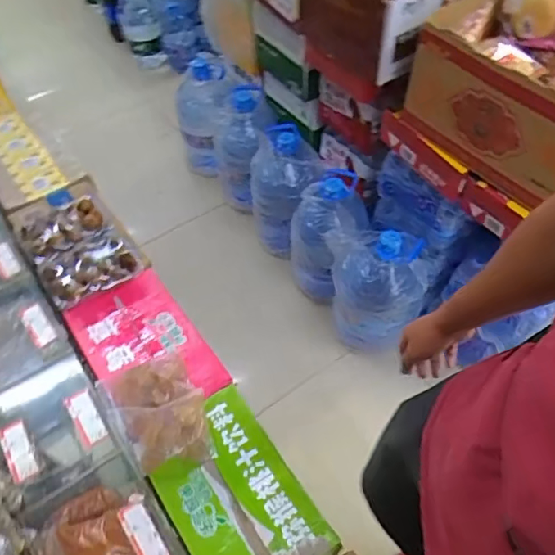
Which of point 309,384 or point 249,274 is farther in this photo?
point 249,274

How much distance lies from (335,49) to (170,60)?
1.591 meters

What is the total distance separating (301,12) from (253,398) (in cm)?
115.2

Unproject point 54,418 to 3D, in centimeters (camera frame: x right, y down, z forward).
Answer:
(-38.6, 24.5, 89.8)

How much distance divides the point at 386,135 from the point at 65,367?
984 millimetres

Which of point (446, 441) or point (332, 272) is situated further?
point (332, 272)

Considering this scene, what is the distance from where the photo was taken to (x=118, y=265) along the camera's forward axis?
101.0cm

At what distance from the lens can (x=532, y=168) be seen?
104.1 cm

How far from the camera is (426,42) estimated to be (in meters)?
1.018

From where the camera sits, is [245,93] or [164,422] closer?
[164,422]

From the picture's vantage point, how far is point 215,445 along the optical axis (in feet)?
2.732

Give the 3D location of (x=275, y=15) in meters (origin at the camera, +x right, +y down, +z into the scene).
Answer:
(-0.006, -0.710, 1.407)

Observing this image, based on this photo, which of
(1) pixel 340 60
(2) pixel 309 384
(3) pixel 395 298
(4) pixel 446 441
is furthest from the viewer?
(2) pixel 309 384

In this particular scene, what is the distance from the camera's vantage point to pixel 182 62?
271.2 centimetres

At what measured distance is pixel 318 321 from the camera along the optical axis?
6.199 feet

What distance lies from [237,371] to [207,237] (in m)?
0.508

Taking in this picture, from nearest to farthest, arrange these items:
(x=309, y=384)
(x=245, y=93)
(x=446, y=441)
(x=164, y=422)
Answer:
1. (x=446, y=441)
2. (x=164, y=422)
3. (x=309, y=384)
4. (x=245, y=93)

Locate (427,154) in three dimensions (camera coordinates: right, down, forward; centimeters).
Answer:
(35.0, -28.7, 121.0)

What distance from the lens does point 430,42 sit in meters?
1.015

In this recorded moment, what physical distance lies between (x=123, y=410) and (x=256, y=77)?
1.436m

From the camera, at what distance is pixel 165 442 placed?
0.815 m

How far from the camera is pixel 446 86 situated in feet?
3.482

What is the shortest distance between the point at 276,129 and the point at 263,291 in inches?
22.77
